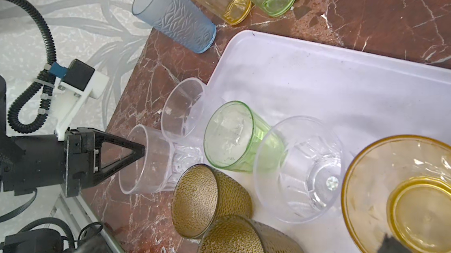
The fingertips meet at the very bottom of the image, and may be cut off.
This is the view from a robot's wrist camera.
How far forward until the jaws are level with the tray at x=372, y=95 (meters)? 0.208 meters
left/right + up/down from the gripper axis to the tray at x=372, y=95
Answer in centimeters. Right: 14.4 centimeters, down: 4.7 centimeters
